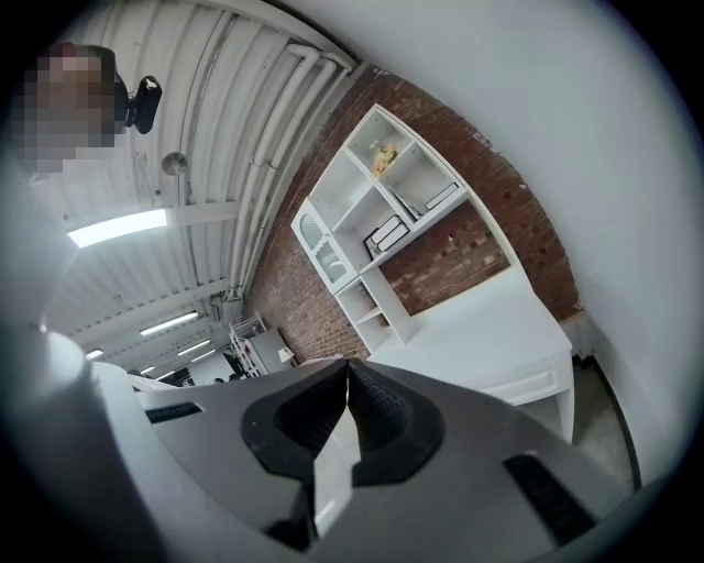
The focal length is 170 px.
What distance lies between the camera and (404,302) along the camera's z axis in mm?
1189

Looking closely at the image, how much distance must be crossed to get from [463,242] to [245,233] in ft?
7.805

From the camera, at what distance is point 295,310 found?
7.263 feet

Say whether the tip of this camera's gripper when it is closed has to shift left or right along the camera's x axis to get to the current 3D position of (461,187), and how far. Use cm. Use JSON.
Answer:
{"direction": "right", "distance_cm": 44.5}

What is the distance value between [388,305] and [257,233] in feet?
6.246

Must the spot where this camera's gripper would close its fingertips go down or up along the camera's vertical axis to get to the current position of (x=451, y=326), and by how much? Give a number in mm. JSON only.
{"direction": "down", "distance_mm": 200}

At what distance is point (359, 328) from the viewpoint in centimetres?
112.1

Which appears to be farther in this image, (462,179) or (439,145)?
(439,145)

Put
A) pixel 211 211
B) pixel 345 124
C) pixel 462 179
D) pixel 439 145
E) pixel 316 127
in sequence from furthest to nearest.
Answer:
pixel 211 211, pixel 316 127, pixel 345 124, pixel 439 145, pixel 462 179

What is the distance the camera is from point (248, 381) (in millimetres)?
66

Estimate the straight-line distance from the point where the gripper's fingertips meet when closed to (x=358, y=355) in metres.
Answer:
1.770

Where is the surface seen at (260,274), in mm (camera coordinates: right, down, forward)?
(-1598, -69, 2639)

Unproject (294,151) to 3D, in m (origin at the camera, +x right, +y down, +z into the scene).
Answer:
(-0.534, -1.156, 1.246)

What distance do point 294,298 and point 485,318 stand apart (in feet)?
6.744

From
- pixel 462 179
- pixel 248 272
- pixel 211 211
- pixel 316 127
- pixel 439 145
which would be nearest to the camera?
pixel 462 179

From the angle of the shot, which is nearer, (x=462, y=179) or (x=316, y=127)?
(x=462, y=179)

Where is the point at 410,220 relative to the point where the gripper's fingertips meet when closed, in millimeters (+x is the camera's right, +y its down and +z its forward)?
(275, -322, 619)

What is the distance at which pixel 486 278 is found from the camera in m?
0.817

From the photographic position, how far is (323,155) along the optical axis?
49.49 inches

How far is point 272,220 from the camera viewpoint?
1.961 metres

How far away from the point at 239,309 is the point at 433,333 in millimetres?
4699

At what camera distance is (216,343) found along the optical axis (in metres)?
4.464

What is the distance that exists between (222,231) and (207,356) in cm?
526.2

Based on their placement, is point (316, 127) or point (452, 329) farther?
point (316, 127)

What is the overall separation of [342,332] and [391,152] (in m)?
1.627

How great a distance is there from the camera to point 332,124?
1.109 metres

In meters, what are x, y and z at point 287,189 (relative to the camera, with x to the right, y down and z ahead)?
(-0.731, -0.992, 1.658)
